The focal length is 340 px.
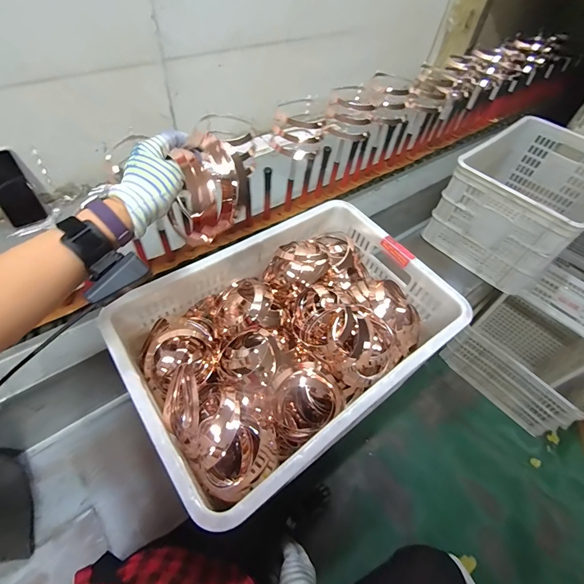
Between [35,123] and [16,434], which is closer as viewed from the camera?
[16,434]

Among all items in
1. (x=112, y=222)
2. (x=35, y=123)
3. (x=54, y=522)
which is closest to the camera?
(x=112, y=222)

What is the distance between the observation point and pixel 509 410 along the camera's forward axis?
148.8cm

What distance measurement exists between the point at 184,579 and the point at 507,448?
157.2cm

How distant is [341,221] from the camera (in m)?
0.741

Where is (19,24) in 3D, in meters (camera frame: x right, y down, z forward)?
(-0.517, -0.508, 0.610)

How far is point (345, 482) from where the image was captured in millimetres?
1302

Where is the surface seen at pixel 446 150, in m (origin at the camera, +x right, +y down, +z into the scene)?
(0.548, -0.505, 1.190)

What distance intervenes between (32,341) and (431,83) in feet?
3.510

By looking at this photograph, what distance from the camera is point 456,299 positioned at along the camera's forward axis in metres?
0.596

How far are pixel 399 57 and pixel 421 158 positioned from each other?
54.1 centimetres

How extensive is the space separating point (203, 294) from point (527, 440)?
158.3 centimetres

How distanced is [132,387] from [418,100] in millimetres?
948

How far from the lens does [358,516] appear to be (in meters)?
1.211

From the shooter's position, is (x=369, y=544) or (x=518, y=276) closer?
(x=518, y=276)

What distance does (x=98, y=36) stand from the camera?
0.715 meters

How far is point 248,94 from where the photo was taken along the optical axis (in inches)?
38.73

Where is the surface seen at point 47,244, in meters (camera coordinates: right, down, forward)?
(-0.242, -0.048, 0.325)

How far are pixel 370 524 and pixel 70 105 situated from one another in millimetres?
1519

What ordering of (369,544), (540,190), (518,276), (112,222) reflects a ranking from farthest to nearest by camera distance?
(540,190)
(369,544)
(518,276)
(112,222)

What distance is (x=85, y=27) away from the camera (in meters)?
0.690

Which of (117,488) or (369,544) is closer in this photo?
(117,488)

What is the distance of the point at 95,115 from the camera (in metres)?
0.815
